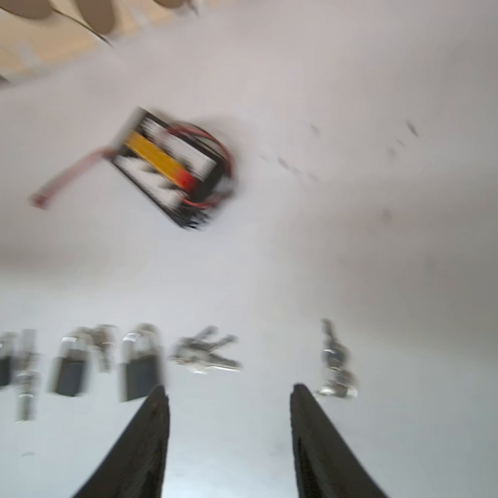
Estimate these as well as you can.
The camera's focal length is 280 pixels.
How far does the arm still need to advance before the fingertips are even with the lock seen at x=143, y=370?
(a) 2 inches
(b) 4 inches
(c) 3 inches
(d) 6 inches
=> b
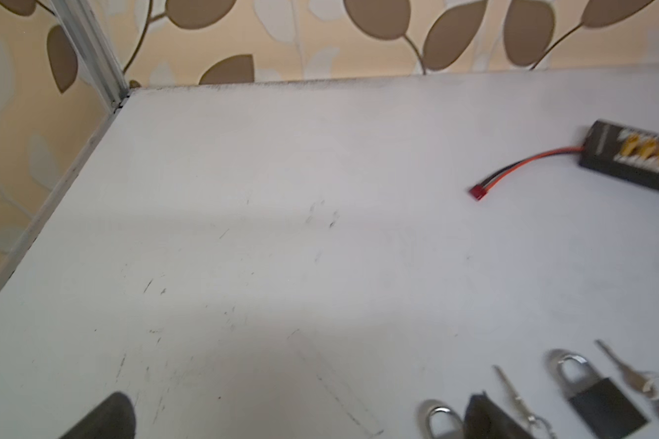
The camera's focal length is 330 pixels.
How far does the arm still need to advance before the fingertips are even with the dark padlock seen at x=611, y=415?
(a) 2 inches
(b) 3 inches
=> b
